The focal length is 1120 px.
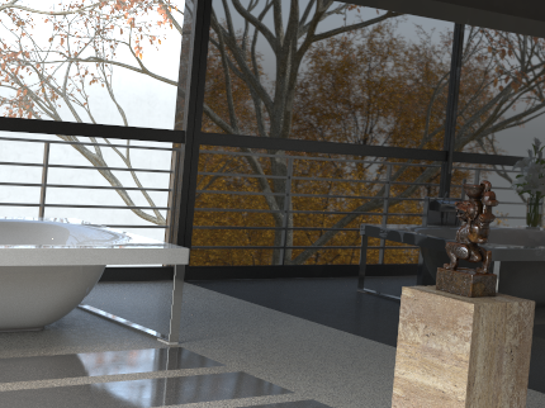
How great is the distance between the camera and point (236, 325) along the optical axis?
21.7ft

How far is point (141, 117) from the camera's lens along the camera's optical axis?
981cm

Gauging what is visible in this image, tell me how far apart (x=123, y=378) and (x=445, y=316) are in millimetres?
1997

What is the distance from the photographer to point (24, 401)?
4.58m

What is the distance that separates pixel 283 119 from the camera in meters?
7.23

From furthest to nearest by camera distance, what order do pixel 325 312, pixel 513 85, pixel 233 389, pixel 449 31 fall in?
pixel 325 312 → pixel 449 31 → pixel 513 85 → pixel 233 389

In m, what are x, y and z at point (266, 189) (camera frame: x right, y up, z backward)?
(-0.04, 0.10, -7.35)

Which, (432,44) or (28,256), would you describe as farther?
(432,44)

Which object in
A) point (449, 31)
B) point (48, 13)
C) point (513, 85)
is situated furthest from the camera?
point (48, 13)

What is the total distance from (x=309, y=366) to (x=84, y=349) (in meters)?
1.12

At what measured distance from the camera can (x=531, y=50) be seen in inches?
220

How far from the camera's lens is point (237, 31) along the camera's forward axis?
7.67 m

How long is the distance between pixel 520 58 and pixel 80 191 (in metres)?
4.76

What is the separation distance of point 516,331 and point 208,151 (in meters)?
4.55

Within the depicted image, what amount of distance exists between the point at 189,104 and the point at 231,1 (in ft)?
2.65

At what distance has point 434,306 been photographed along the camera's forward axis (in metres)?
3.61

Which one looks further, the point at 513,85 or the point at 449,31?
the point at 449,31

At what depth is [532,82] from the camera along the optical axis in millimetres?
5575

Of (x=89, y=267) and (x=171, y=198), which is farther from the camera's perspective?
(x=171, y=198)

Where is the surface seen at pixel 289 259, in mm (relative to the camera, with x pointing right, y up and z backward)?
(110, -347, -7139)

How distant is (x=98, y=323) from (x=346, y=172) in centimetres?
169

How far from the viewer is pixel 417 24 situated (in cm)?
625

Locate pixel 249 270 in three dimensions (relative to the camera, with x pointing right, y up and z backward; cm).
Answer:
(-15, -44, -749)
